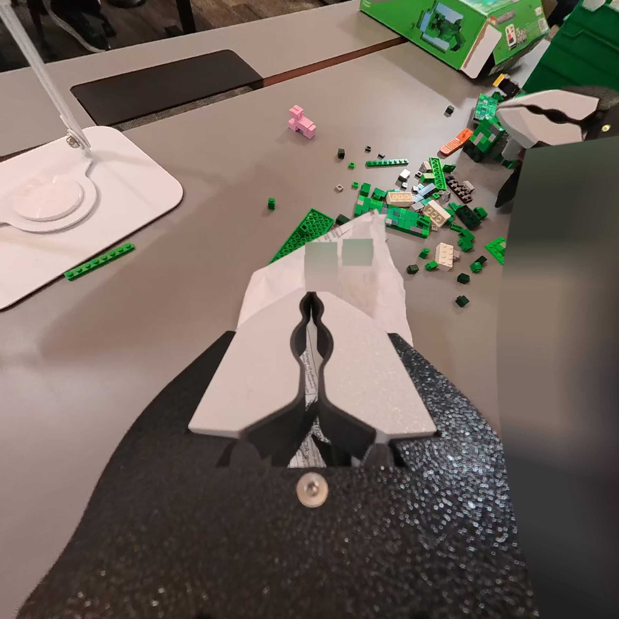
How much further away from here is the spot at (191, 139) than the spot at (17, 293)? (Unit: centimeters)
approx. 11.1 centimetres
For the spot at (106, 69) and the spot at (483, 73), whose distance to the camera is larger?
the spot at (483, 73)
Please tell me the depth of the spot at (332, 170) as seen from the camera. (Unit: centimeters)
approx. 35.6 centimetres
